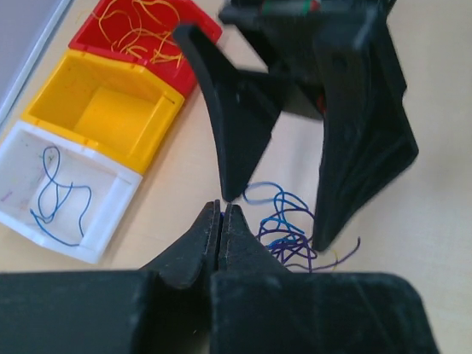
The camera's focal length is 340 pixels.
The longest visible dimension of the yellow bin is 0.180 m.
